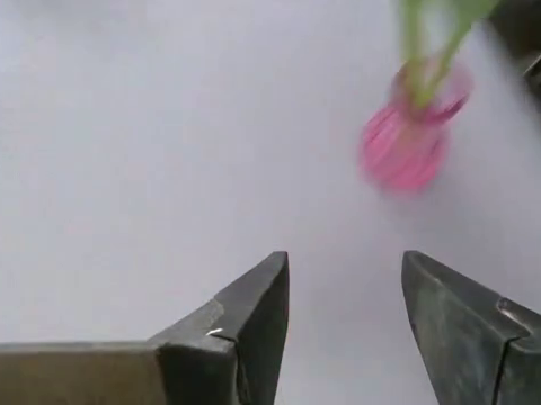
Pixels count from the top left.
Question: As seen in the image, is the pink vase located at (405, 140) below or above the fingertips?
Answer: above

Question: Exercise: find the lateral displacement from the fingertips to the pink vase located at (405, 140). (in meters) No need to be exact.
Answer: right 0.04 meters

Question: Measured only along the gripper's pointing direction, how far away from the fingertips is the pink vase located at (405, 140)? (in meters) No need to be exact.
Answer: 0.11 meters

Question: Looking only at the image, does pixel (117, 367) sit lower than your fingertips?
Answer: yes

